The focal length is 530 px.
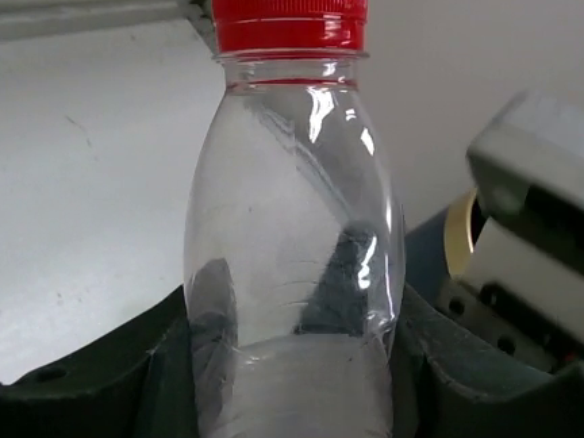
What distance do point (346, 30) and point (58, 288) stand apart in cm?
47.4

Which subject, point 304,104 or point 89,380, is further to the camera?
point 304,104

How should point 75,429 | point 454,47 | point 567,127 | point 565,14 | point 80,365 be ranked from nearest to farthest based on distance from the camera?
point 75,429
point 80,365
point 567,127
point 565,14
point 454,47

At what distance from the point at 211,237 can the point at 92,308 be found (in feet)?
1.480

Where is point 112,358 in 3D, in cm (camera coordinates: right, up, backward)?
(-2.8, -2.2, -8.4)

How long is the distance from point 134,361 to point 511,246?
129 millimetres

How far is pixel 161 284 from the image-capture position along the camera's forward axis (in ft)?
1.836

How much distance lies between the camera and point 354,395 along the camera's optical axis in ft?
0.323

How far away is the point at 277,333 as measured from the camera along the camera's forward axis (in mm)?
96

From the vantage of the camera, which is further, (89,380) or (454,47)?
(454,47)

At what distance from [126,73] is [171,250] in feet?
0.816

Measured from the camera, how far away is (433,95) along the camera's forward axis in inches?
28.16

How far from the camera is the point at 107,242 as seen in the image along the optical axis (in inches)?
21.64

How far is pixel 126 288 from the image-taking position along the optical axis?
0.536 meters

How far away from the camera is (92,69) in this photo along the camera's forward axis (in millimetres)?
651

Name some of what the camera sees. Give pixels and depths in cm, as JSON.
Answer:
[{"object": "bottle", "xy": [294, 196], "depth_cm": 9.5}]

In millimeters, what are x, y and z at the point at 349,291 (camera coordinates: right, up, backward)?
(11, -13, -97)

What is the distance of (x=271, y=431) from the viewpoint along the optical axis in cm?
9.9
